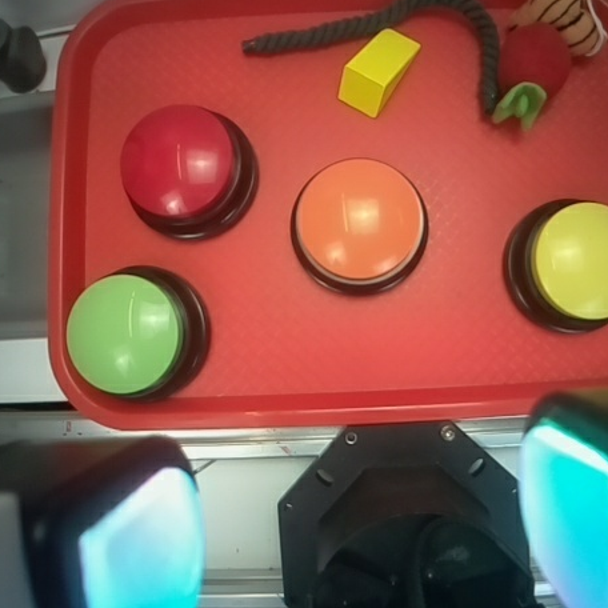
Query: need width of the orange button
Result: Somewhere near 7.9 centimetres.
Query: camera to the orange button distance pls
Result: Close to 25.7 centimetres.
